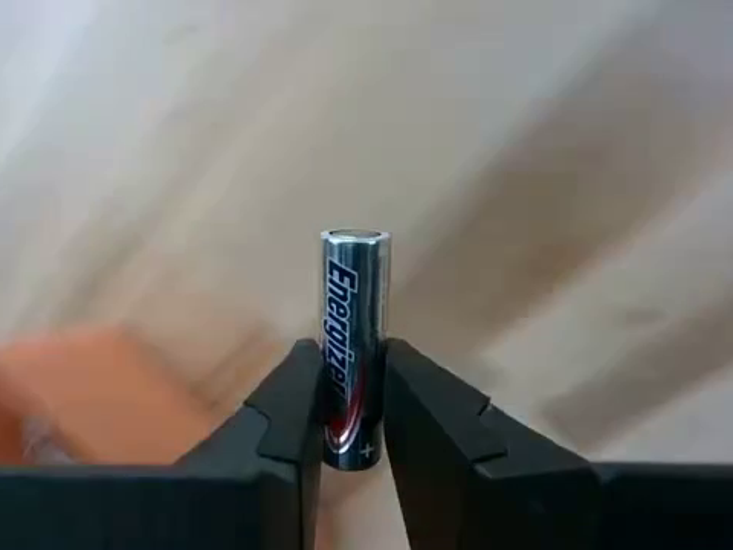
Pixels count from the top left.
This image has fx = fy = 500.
Which side border of the image, right or left, has more space between it and the orange tray at (48, 396)?
Right.

Is it false that the orange tray at (48, 396) sits left of the photo's centre?
No.

